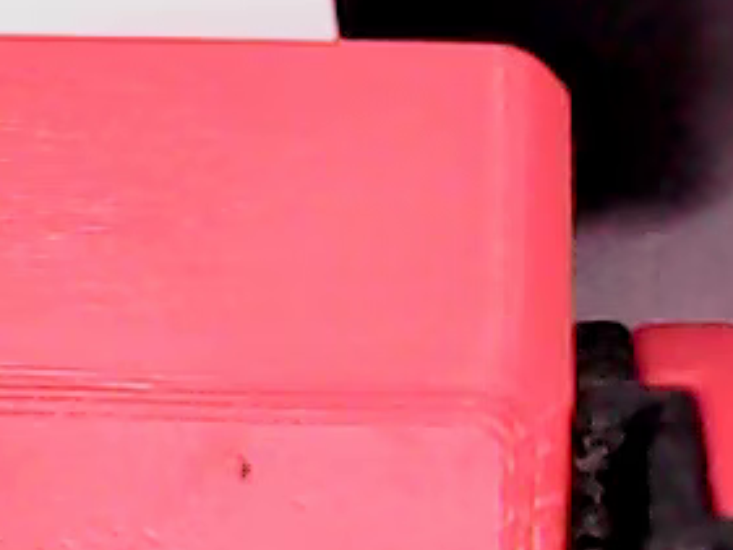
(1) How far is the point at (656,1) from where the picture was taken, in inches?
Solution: 3.1 in.
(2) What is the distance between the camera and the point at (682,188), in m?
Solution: 0.082 m.
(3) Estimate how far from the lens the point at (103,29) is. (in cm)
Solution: 8.2 cm.
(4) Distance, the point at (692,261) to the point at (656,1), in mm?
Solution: 13 mm.
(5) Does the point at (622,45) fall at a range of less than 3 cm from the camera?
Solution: Nope.
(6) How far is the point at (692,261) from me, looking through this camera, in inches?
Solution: 3.3 in.
